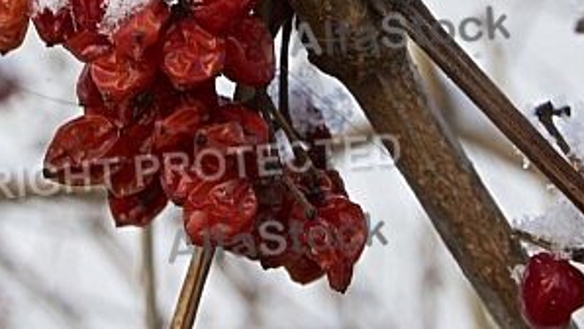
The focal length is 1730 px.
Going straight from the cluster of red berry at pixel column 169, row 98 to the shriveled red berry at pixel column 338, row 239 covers 2.3 cm.
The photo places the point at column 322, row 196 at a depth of 18.6 cm.
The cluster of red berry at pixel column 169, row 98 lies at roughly 18.2 cm from the camera.
